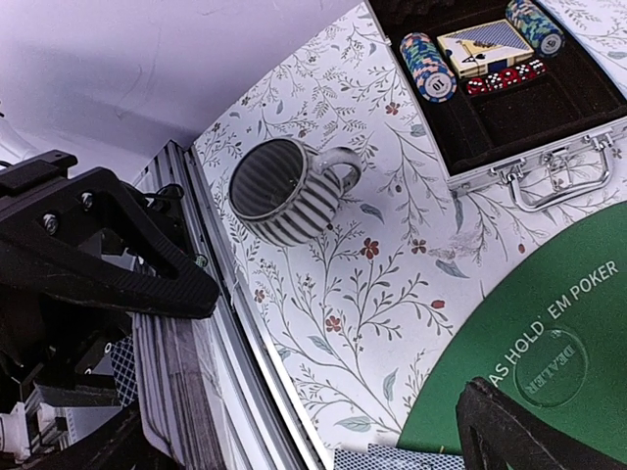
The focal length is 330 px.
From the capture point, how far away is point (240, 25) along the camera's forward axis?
0.465 metres

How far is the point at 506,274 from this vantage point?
0.238 m

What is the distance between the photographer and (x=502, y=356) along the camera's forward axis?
216 millimetres

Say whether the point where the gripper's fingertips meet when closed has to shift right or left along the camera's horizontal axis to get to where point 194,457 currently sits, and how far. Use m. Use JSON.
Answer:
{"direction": "left", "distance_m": 0.031}

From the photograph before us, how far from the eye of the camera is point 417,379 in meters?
0.243

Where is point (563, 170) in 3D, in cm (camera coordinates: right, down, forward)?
(21.9, -5.5, 23.5)

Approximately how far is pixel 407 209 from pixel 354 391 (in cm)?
17.0

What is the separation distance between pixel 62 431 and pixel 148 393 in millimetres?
695

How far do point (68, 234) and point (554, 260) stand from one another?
0.304 meters

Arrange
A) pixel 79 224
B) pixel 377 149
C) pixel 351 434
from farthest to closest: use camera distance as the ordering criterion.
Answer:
pixel 377 149, pixel 351 434, pixel 79 224

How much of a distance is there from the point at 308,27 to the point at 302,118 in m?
0.239

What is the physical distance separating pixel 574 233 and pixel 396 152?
0.189 m

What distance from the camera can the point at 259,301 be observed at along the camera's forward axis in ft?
1.130

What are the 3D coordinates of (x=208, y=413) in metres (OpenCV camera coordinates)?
(-0.028, 0.047, 0.075)

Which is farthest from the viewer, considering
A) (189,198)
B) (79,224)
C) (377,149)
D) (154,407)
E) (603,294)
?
(189,198)

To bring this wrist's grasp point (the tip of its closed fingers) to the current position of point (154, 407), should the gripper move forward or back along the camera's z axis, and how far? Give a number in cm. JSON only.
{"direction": "back", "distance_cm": 2.2}

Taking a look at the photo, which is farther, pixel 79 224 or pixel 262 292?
pixel 262 292

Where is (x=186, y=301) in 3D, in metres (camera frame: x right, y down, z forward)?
(-0.040, 0.021, 0.097)

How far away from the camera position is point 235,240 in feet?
1.281

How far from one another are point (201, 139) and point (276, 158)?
266 mm

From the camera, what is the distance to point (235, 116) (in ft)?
1.598

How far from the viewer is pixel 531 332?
210 mm

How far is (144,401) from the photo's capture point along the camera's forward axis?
0.073m

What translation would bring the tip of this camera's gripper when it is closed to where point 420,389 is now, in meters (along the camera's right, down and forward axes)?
(0.083, 0.072, 0.144)

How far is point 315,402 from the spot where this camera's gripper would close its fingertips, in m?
0.208

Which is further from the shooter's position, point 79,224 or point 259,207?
point 259,207

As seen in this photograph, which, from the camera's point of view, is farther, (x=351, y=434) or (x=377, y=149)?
(x=377, y=149)
